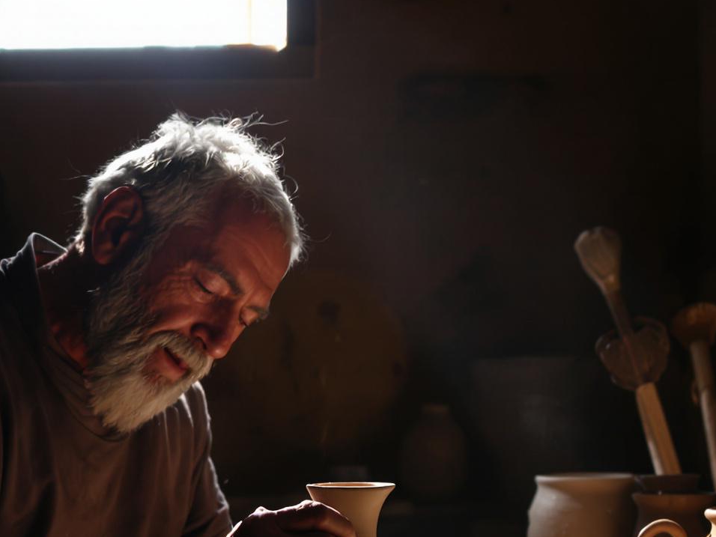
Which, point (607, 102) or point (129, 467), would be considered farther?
point (607, 102)

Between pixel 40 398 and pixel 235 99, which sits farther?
pixel 235 99

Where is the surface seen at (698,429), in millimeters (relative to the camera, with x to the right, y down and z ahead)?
(1070, 524, 4207)

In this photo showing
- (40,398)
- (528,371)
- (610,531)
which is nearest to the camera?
(40,398)

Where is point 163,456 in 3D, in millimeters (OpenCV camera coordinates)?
(-414, 402, 2637)

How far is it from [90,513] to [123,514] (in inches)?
4.2

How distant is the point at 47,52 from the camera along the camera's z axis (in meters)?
4.03

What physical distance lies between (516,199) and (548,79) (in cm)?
42

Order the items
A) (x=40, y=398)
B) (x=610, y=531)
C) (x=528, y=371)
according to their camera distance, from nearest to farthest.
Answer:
(x=40, y=398), (x=610, y=531), (x=528, y=371)

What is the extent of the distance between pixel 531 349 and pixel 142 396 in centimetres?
217

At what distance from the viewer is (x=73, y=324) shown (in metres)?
2.45

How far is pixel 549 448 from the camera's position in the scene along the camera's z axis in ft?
13.1

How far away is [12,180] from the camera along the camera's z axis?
399cm

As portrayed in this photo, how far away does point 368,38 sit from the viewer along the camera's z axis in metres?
4.31

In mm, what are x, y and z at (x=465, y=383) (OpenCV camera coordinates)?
(349, 388, 4265)

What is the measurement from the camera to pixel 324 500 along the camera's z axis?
199 centimetres

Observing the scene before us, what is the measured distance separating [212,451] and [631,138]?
1762mm

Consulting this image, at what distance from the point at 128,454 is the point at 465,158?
2121mm

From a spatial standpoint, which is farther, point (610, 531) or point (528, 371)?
point (528, 371)

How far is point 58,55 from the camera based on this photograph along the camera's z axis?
404 centimetres

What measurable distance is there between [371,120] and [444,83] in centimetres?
28

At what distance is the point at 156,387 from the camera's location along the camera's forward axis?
95.0 inches

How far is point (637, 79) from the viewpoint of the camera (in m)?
4.51
